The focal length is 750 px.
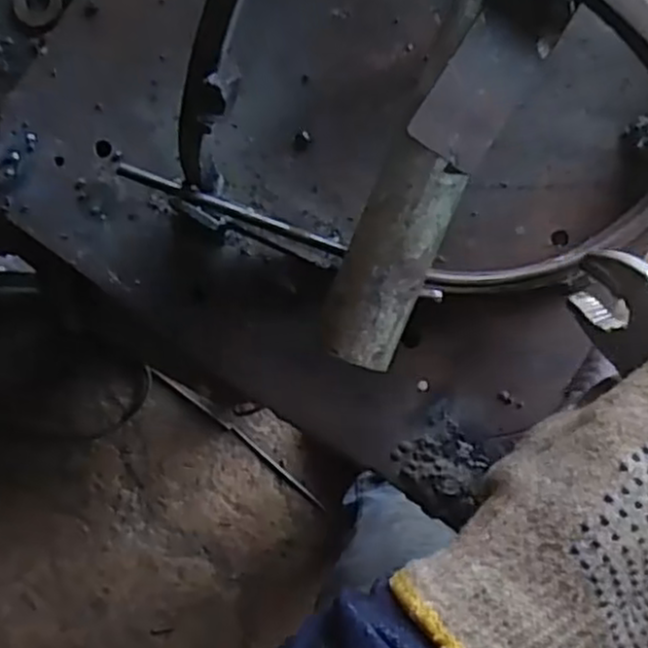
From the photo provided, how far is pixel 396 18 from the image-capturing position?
1.079 feet

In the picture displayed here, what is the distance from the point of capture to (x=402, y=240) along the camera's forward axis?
27.8 centimetres

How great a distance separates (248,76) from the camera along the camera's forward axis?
336mm

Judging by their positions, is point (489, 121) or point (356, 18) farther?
point (356, 18)

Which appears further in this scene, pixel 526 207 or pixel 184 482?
pixel 184 482

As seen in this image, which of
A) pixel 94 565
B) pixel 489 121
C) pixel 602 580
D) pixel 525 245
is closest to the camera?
pixel 602 580

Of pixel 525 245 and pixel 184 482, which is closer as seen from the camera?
pixel 525 245

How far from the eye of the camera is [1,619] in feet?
3.989

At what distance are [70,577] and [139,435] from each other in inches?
10.16

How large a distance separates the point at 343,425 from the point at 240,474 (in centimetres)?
86.6

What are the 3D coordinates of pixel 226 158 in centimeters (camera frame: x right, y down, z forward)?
(-4.4, -7.4, 33.5)

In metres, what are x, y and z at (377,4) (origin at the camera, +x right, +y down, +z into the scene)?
(0.023, -0.141, 0.330)

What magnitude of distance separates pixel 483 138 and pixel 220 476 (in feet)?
3.318

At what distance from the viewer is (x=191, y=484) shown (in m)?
1.182

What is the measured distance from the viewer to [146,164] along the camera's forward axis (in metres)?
0.344

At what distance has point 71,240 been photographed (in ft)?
1.122

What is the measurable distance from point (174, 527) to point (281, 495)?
179 millimetres

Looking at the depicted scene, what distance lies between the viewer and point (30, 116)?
0.344m

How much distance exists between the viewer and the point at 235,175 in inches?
13.22

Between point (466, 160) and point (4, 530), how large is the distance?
1204 mm

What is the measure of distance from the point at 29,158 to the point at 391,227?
0.584 ft

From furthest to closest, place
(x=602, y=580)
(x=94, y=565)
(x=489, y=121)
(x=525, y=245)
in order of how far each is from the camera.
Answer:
(x=94, y=565)
(x=525, y=245)
(x=489, y=121)
(x=602, y=580)

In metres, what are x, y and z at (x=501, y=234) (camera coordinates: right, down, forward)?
(0.078, -0.040, 0.329)
